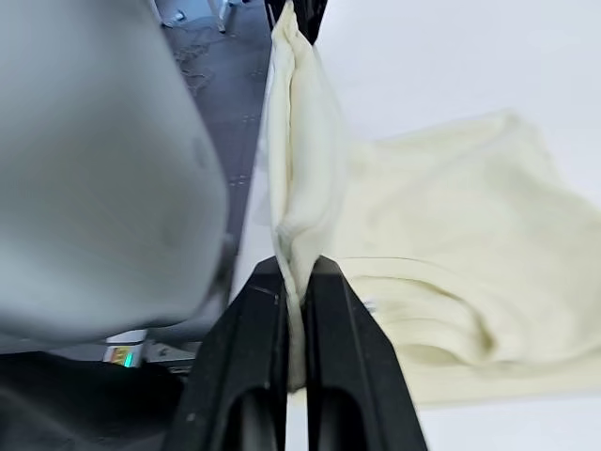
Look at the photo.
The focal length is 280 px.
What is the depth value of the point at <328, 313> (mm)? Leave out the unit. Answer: 65
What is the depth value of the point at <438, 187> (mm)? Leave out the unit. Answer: 231
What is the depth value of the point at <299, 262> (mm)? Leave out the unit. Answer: 73
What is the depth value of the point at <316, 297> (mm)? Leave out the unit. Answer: 67
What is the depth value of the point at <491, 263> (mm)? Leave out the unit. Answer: 192
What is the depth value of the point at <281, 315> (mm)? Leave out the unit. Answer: 63
